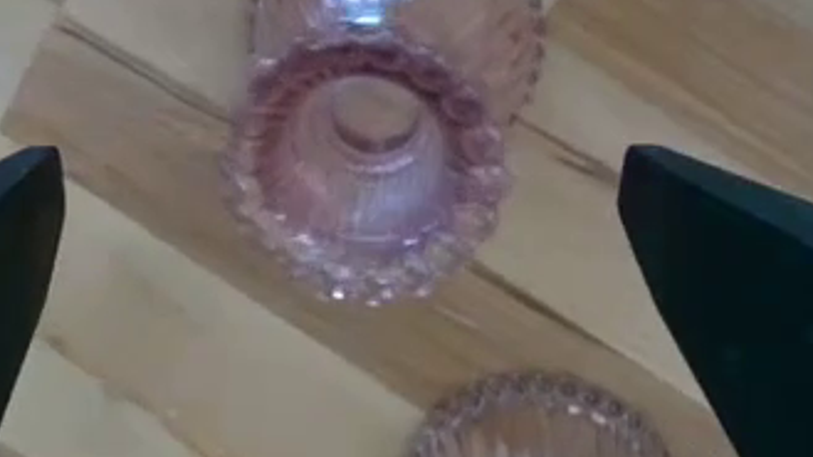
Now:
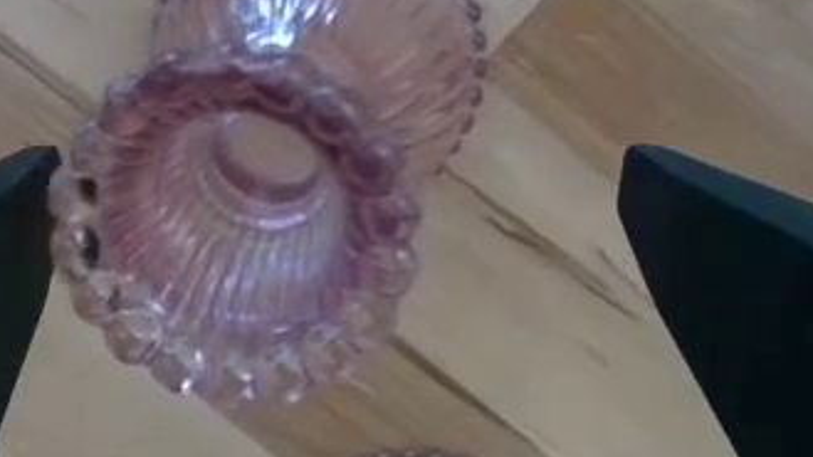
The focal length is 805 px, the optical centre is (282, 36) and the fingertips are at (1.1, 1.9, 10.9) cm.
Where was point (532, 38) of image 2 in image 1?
out of view
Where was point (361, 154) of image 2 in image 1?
[456, 95]
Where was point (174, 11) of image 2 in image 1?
[269, 7]
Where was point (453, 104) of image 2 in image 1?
[519, 60]
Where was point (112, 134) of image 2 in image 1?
[261, 104]
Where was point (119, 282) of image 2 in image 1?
[276, 220]
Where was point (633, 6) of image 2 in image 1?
out of view
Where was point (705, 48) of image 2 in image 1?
out of view
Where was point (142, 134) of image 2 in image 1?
[281, 103]
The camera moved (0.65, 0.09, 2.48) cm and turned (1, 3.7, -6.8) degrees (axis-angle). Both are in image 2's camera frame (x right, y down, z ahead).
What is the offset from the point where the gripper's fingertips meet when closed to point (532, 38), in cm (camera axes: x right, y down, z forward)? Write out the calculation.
In image 1: out of view, so can't triangulate
Depth ≈ 16.2 cm
Right of the camera = (x − centre x) × depth ÷ focal length = (532 − 282) × 16.2 ÷ 805 = 5.0 cm
Down from the camera = (y − centre y) × depth ÷ focal length = (38 − 36) × 16.2 ÷ 805 = 0.0 cm
Offset = (right, down, depth) − fingertips = (5.0, 0.0, 16.2) − (1.1, 1.9, 10.9) = (3.9, -1.9, 5.3) cm
If I closed now, would that point be between the fingertips? no
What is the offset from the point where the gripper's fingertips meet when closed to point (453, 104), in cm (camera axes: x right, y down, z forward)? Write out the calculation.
In image 1: (519, 60)
Lens distortion: small
Without the rotation = (519, 60) rotated by (-1, -3.7, 6.8) degrees = (459, 98)
Disparity in x = 459 − 453 = 6 px, too small to triangulate
Depth ≈ 15.5 cm
Right of the camera = (x − centre x) × depth ÷ focal length = (453 − 282) × 15.5 ÷ 805 = 3.3 cm
Down from the camera = (y − centre y) × depth ÷ focal length = (104 − 36) × 15.5 ÷ 805 = 1.3 cm
Offset = (right, down, depth) − fingertips = (3.3, 1.3, 15.5) − (1.1, 1.9, 10.9) = (2.2, -0.6, 4.6) cm
If I closed now, would that point be between the fingertips? no
